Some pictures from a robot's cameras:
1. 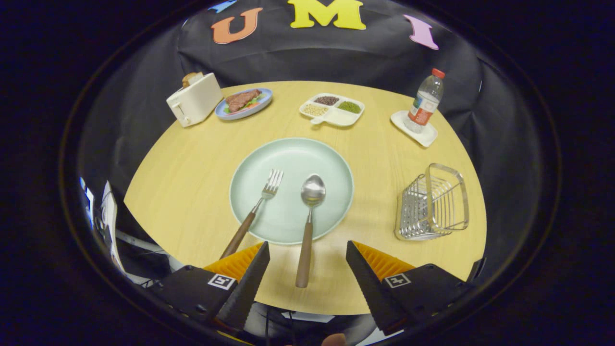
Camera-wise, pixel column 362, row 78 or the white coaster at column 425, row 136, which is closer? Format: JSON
{"estimate": "white coaster at column 425, row 136"}
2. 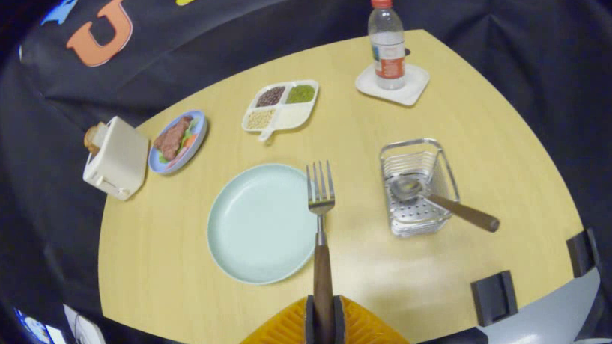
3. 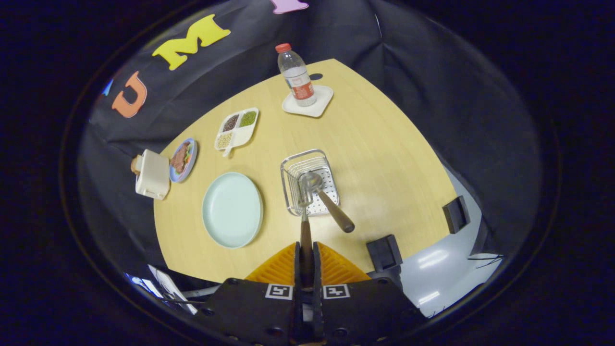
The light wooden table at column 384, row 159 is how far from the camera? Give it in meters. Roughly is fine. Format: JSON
{"estimate_m": 0.29}
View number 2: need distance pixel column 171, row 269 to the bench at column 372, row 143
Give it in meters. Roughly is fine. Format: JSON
{"estimate_m": 0.46}
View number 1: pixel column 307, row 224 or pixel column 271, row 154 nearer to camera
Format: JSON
{"estimate": "pixel column 307, row 224"}
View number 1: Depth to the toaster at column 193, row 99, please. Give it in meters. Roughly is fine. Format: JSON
{"estimate_m": 0.31}
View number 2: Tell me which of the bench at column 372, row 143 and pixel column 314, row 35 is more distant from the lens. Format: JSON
{"estimate": "pixel column 314, row 35"}
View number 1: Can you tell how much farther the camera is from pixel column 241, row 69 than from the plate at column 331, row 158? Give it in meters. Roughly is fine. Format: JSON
{"estimate_m": 0.31}
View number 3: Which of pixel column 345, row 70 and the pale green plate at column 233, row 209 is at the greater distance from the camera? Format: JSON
{"estimate": "pixel column 345, row 70"}
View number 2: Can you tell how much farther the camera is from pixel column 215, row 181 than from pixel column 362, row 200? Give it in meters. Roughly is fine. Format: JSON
{"estimate_m": 0.12}
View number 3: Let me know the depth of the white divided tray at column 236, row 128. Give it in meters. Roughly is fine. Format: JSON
{"estimate_m": 0.43}
